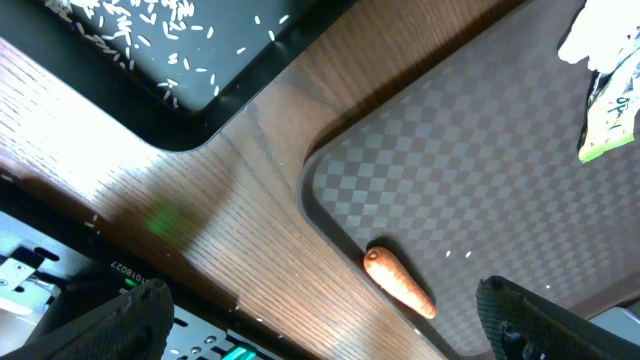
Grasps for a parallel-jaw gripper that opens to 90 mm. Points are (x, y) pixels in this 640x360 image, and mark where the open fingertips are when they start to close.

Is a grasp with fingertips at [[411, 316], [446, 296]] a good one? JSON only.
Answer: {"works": false, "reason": "slips"}

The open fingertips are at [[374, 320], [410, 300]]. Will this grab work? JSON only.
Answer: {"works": false, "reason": "finger_hits_object"}

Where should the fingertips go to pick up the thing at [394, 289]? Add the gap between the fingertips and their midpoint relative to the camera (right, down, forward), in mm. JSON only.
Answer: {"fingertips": [[383, 292], [421, 268]], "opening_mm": 44, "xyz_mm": [79, 99, 321]}

